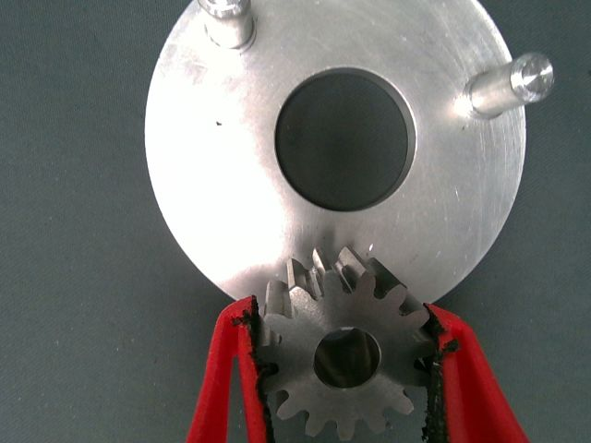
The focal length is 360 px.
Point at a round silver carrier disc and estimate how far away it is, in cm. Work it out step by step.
Pixel: (233, 209)
Edges: (147, 150), (524, 150)
Span in the image = 524 − 147 = 377 px
Actual span ≈ 13.2 cm
Depth = focal length × actual span / span in the image = 360 × 13.2 / 377 = 12.6 cm
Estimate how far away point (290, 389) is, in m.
0.082
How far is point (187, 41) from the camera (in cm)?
11.3
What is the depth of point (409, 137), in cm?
13.0
